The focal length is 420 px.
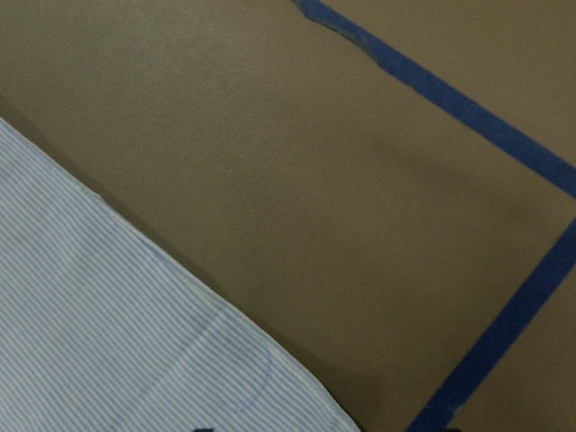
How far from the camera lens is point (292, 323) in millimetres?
170

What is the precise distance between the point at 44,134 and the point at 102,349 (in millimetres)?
106

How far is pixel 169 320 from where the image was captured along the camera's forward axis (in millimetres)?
177

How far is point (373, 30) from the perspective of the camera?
7.10 inches

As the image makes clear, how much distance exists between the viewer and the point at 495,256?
0.160 metres

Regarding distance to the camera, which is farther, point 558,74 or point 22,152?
point 22,152

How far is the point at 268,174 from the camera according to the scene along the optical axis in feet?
0.589

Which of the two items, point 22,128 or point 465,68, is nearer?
point 465,68

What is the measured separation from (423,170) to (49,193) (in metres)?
0.170

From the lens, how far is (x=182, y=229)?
18.3 cm

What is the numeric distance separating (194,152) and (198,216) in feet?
0.095

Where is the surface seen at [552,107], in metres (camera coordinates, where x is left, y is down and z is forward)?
(-0.104, -0.042, 0.164)

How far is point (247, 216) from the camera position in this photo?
0.179m

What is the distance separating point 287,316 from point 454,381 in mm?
68

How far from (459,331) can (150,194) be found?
0.141m

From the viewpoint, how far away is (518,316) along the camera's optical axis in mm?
156

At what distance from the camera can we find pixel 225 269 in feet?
0.582

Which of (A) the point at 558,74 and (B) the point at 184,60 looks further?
(B) the point at 184,60

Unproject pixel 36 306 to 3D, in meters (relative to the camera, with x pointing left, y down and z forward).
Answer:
(0.115, 0.042, 0.189)

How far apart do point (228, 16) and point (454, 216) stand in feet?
0.442

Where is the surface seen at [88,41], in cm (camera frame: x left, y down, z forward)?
(9.8, -8.5, 20.4)
